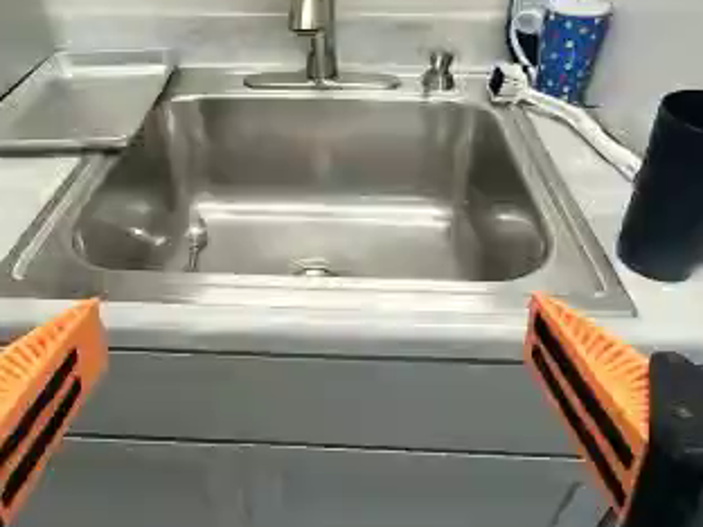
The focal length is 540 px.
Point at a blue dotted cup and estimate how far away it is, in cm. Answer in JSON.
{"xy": [575, 19], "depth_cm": 75.4}
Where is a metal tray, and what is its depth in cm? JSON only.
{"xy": [91, 97], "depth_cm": 87.9}
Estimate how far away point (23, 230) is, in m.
0.615
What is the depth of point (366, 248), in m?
0.890
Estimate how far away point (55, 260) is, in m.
0.575
